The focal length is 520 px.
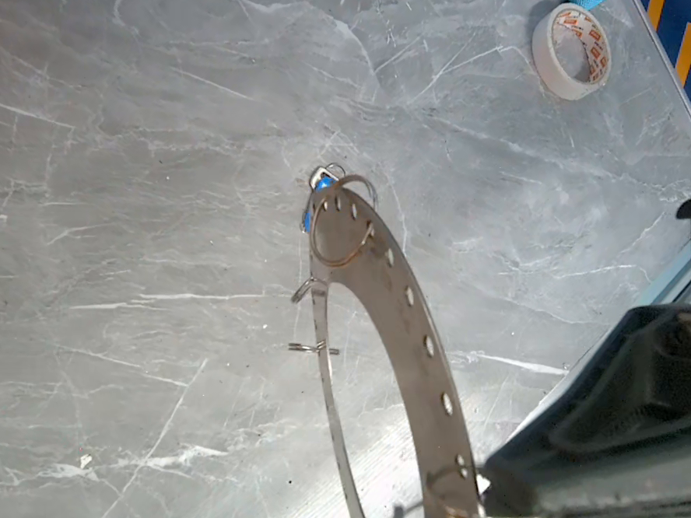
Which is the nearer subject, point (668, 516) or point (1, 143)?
point (668, 516)

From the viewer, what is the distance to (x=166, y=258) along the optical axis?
38.7 cm

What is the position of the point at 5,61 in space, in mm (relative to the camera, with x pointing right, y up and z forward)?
(-220, 121, 374)

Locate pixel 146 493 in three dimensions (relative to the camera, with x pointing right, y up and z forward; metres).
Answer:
(-0.128, -0.144, 0.359)

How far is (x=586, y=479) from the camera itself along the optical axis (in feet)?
0.264

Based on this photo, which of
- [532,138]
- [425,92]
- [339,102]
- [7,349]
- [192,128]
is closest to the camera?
[7,349]

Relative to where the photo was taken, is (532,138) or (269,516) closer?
(269,516)

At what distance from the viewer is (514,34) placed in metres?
0.540

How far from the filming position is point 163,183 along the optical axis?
15.54 inches

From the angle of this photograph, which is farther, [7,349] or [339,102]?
[339,102]

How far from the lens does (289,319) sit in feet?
1.343

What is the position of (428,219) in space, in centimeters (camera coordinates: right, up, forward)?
(7.6, 3.3, 46.7)

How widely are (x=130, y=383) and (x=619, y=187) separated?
514mm

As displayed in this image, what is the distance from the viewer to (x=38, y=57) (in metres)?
0.381

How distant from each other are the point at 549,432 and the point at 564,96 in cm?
53.0

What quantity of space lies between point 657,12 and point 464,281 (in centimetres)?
50.9

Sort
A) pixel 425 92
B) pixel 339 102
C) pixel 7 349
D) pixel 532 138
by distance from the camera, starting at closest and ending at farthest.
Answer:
pixel 7 349
pixel 339 102
pixel 425 92
pixel 532 138

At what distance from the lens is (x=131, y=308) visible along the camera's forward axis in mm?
374

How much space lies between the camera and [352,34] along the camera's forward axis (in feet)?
1.544

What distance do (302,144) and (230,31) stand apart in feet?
0.323

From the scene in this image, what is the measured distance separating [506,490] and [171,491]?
1.082ft

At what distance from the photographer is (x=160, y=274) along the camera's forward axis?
15.13 inches

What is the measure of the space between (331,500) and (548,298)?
27.1cm
